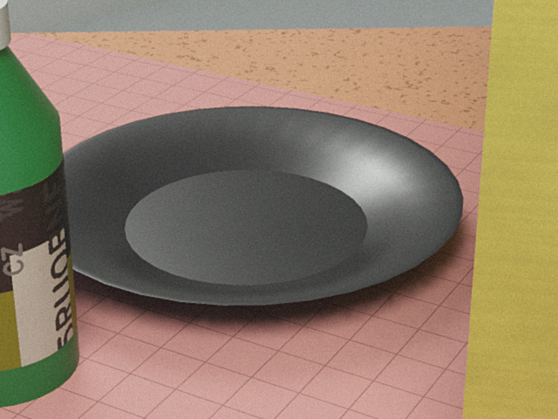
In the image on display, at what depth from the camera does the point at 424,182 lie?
0.58 m

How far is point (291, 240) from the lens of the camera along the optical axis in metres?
0.56

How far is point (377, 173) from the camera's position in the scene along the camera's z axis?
60.1 centimetres

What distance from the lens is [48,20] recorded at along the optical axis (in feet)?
11.24

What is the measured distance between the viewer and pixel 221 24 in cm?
348.0

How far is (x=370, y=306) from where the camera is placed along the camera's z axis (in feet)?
1.71

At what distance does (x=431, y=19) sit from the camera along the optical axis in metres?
3.51

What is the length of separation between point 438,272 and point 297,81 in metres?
0.21

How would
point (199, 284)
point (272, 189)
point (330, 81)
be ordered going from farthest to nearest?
point (330, 81), point (272, 189), point (199, 284)

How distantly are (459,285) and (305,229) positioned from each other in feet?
0.24

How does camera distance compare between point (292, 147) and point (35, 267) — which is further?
point (292, 147)

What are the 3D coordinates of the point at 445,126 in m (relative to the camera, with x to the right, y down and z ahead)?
(0.083, -0.041, 0.672)

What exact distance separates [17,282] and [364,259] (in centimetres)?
15.1

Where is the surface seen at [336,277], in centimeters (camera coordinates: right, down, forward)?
(2.2, 2.6, 52.0)

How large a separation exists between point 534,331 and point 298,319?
0.14m

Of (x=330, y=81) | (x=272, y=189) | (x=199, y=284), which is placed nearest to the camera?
(x=199, y=284)

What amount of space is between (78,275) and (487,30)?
34.8 cm

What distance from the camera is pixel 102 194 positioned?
1.919 feet

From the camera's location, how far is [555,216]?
0.37 metres

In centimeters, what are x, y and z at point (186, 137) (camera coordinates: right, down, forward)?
(-4.3, -3.3, 62.9)

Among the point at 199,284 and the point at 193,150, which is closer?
the point at 199,284

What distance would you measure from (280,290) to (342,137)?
13.6cm

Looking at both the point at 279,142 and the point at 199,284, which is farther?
the point at 279,142
